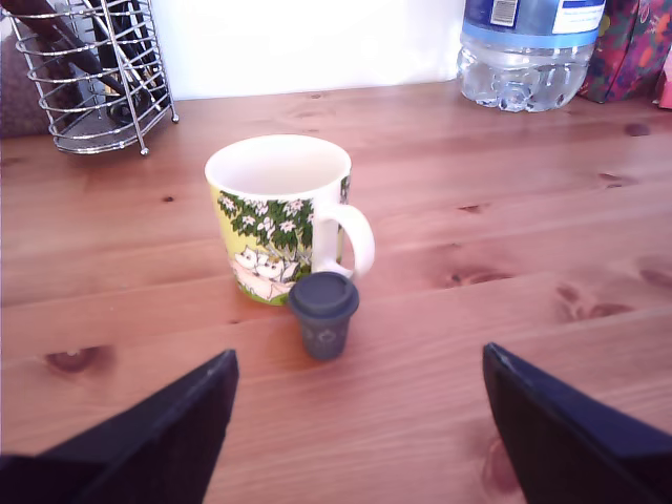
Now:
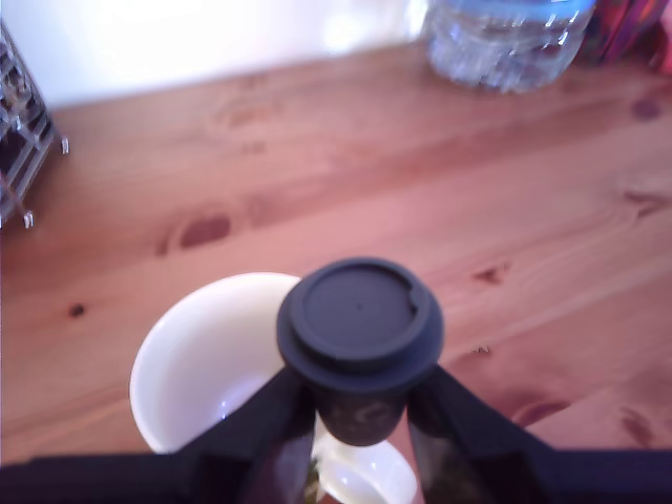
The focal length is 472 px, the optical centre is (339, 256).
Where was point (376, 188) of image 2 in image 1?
[397, 157]
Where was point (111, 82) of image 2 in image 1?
[214, 87]
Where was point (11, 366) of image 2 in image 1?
[118, 220]
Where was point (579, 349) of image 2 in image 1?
[532, 250]
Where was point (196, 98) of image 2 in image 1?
[273, 102]
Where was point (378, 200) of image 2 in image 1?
[397, 163]
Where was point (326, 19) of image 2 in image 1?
[379, 56]
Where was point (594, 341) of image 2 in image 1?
[547, 248]
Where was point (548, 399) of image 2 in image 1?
[499, 271]
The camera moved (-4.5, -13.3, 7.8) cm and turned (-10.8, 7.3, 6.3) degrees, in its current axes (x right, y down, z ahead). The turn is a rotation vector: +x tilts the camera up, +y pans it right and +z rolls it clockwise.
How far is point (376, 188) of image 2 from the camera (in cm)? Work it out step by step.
Match in image 1: (397, 157)
Lens distortion: small
Corrected for the turn = (397, 157) rotated by (10.8, -7.3, -6.3) degrees = (321, 57)
Parallax in y = 57 - 188 = -131 px
Pixels from centre = 57 - 256 = -199 px
Depth = (focal length · move down - pixels from centre · move ahead) / parallax = (472 · (-13.3) - (-199) · 7.8) / (-131) = (-6277.6 - (-1552.2)) / (-131) = -4725.4 / (-131) = 36.1 cm
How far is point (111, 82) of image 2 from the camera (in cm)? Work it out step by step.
Match in image 1: (214, 87)
Lens distortion: small
Corrected for the turn = (214, 87) rotated by (10.8, -7.3, -6.3) degrees = (106, -12)
Parallax in y = -12 - 82 = -94 px
Pixels from centre = -12 - 256 = -268 px
Depth = (focal length · move down - pixels from centre · move ahead) / parallax = (472 · (-13.3) - (-268) · 7.8) / (-94) = (-6277.6 - (-2090.4)) / (-94) = -4187.2 / (-94) = 44.5 cm
